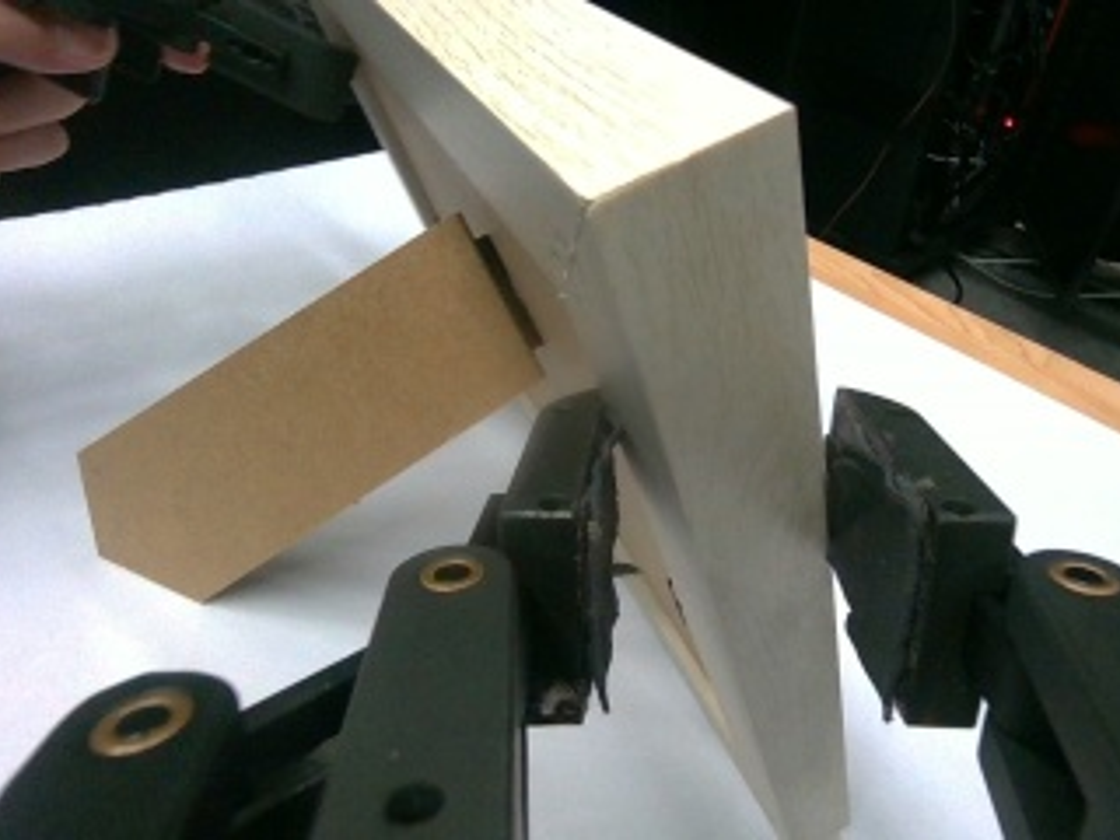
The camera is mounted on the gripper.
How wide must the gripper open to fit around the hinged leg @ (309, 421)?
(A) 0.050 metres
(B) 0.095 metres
A

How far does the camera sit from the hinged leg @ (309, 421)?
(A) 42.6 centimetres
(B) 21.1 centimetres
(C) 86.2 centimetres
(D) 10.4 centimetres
B

